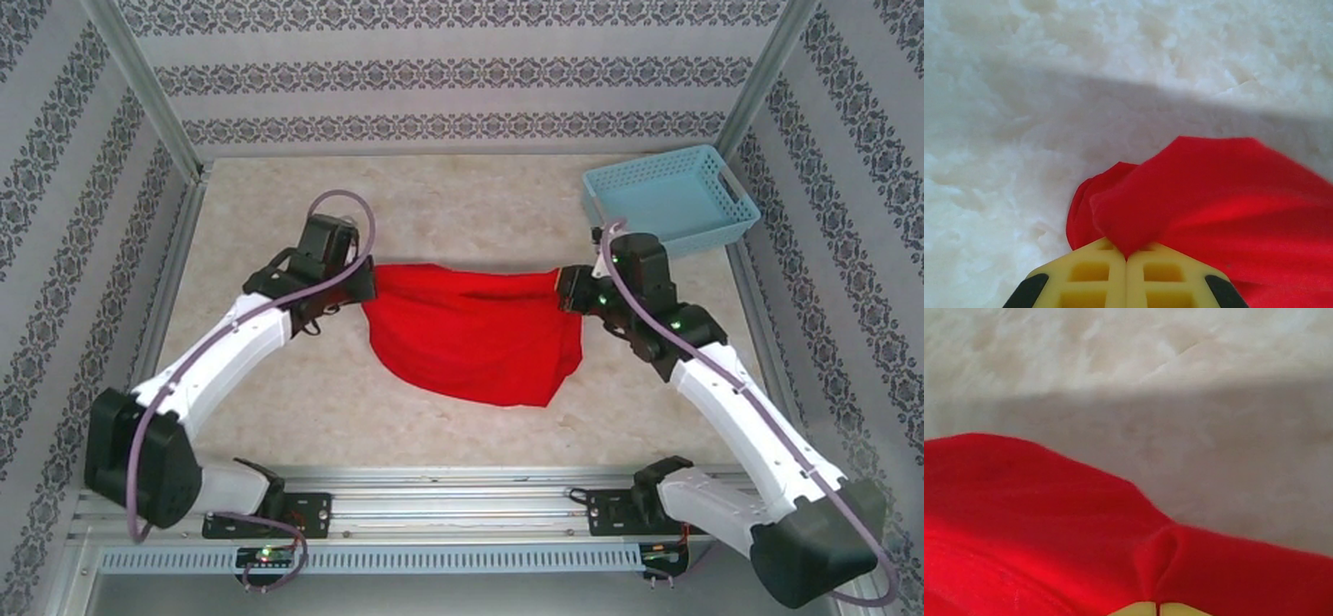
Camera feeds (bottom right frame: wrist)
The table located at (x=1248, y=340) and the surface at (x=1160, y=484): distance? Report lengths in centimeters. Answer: about 12.9 centimeters
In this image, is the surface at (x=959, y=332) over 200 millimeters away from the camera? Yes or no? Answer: yes
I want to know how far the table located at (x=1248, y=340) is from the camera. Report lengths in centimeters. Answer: about 35.1 centimeters
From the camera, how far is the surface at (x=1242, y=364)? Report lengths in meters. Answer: about 0.347 meters
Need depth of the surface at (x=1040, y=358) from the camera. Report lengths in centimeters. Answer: about 46.7 centimeters
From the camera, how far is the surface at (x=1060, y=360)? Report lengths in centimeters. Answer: about 45.1 centimeters
